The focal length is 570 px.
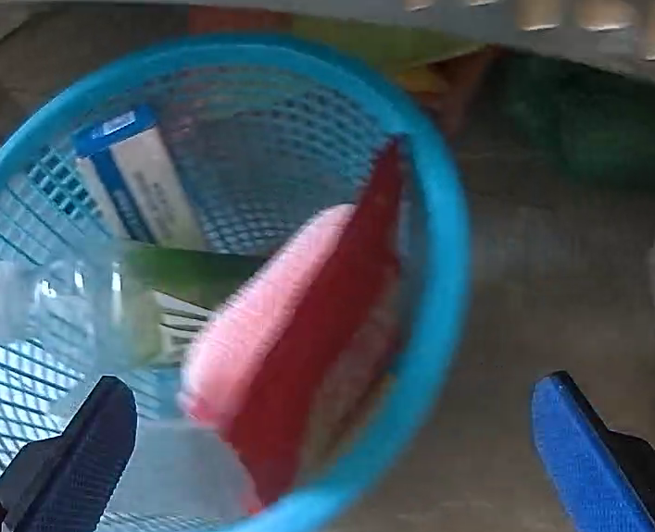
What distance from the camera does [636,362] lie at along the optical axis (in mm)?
361

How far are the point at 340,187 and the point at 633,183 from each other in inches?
10.20

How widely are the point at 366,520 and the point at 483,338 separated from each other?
0.152 metres

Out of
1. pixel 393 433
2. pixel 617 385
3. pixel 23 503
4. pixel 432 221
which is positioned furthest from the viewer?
pixel 617 385

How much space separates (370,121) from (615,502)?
0.202 m

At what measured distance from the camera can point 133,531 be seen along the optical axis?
218 millimetres

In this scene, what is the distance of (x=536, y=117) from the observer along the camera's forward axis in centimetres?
40.4

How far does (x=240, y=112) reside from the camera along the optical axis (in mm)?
295

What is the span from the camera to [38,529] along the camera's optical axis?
6.8cm

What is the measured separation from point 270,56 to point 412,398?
179mm

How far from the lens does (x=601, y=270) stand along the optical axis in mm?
396

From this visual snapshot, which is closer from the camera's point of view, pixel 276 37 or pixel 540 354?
pixel 276 37

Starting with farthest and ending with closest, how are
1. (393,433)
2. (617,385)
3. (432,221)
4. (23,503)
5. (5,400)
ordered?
(617,385)
(5,400)
(432,221)
(393,433)
(23,503)

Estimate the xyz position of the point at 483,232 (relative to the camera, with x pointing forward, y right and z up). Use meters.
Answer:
(0.430, 0.120, 0.025)

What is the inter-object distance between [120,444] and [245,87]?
0.732ft

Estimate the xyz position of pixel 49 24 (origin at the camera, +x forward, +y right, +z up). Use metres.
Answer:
(0.684, -0.395, 0.335)

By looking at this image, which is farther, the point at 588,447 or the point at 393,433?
the point at 393,433

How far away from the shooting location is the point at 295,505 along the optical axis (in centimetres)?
16.9

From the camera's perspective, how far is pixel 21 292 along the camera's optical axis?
0.261 metres

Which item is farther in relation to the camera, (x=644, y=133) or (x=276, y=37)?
(x=644, y=133)

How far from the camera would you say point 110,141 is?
280mm

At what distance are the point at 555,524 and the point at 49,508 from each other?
348mm

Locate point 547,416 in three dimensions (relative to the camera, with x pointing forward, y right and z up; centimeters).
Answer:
(10.3, 4.3, -3.0)
